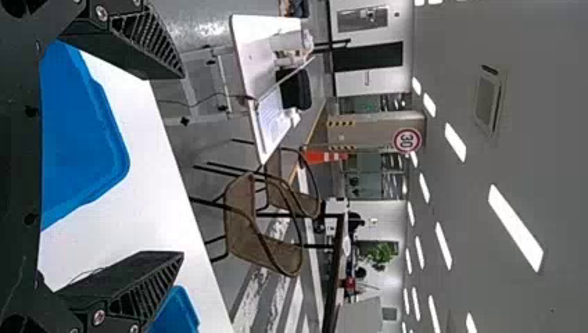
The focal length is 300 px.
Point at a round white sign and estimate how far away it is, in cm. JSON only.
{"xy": [408, 140], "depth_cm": 498.4}
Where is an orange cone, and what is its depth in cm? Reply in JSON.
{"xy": [325, 156], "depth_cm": 515.6}
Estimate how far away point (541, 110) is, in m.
2.790
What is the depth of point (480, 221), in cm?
438.1
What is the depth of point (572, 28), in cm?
237.5
